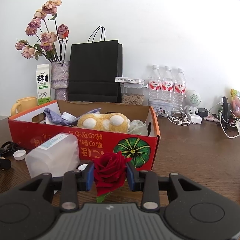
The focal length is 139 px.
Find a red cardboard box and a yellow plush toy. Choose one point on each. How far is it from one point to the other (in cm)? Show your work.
Red cardboard box: pixel (91, 145), depth ≈ 23.0 cm
Yellow plush toy: pixel (102, 122), depth ≈ 25.5 cm
Offset across the image ≈ 4.3 cm
Depth offset = 25.5 - 23.0 = 2.5 cm
Distance = √(offset across the image² + depth offset²) = √(4.3² + 2.5²) = 5.0 cm
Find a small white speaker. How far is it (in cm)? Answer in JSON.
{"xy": [192, 101], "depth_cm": 56.6}
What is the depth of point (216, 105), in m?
0.566
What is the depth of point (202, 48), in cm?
49.8
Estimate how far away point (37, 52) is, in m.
0.574
